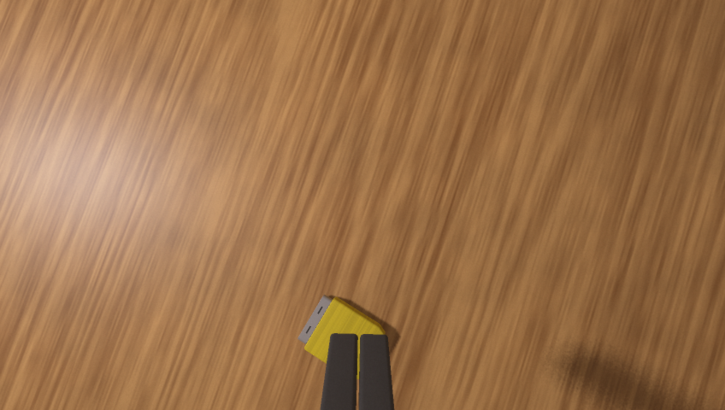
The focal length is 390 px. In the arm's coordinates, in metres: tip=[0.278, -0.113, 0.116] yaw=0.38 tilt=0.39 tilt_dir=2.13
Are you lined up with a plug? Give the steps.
Plug: pixel (335, 321)
Where the gripper would land: (371, 303)
Error right in the image ≈ -0.023 m
Error up in the image ≈ -0.011 m
Image right, in the arm's axes = (cos(yaw), sin(yaw)) = (cos(0.38), sin(0.38)) = (0.929, 0.371)
Image up, in the arm's axes = (-sin(yaw), cos(yaw)) = (-0.371, 0.929)
Move = error right · image right + error up · image up = -0.023 · (0.929, 0.371) + (-0.011) · (-0.371, 0.929) = (-0.017, -0.019) m
Target = tip + move = (0.278, -0.113) + (-0.017, -0.019) = (0.261, -0.132) m
Length of the move = √((-0.017)² + (-0.019)²) = 0.025 m
Lined up (within 0.02 m)? 0.025 ≥ 0.02, so no
